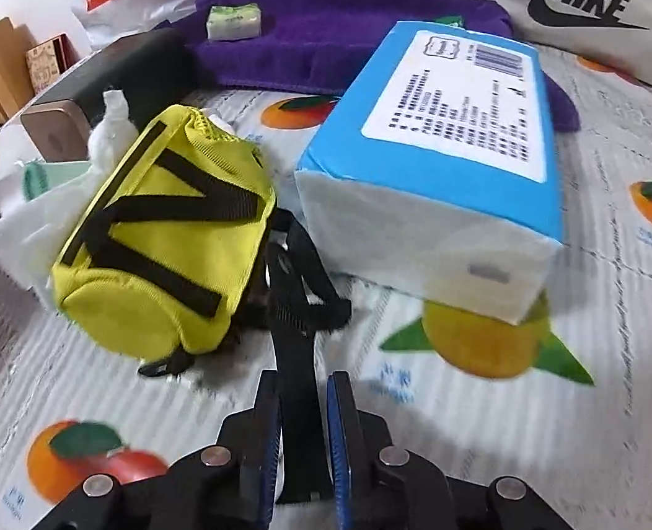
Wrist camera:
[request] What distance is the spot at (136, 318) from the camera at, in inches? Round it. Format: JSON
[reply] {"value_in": 5}
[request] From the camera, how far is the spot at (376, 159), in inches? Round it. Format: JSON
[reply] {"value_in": 5}
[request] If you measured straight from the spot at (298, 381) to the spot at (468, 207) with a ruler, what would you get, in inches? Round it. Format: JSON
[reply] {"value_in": 3}
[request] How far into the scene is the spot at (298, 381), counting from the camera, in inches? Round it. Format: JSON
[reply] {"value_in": 5}
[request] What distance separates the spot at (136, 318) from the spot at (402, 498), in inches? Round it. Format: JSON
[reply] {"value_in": 4}
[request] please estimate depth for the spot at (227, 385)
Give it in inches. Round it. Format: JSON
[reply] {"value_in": 5}
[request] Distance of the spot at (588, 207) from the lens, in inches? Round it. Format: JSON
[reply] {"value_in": 7}
